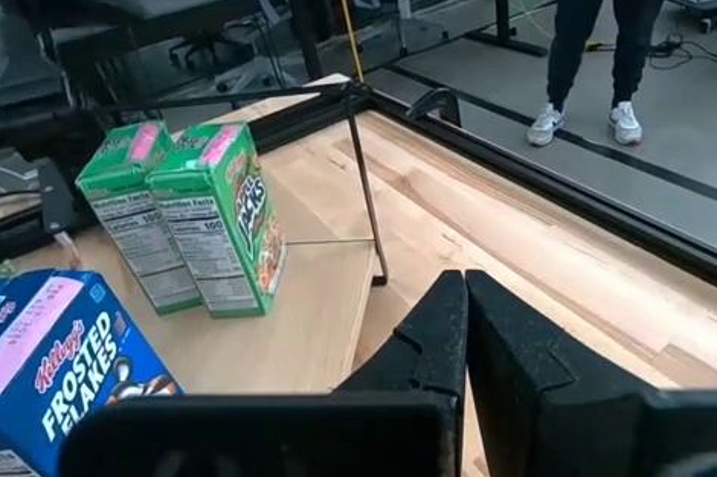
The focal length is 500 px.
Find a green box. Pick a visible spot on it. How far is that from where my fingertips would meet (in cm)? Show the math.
Where the fingertips would meet: at (469, 289), depth ≈ 10.9 cm
Green box: at (112, 182), depth ≈ 30.5 cm
Ahead = object depth − fingertip depth = 30.5 − 10.9 = 19.6 cm
Right of the fingertips ≈ -20.2 cm
Down from the fingertips ≈ -3.3 cm
Distance = √(ahead² + right² + down²) = √(19.6² + (-20.2)² + (-3.3)²) = 28.3 cm
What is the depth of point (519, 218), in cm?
48.5
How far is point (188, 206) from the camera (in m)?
0.301
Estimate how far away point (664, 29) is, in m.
3.131
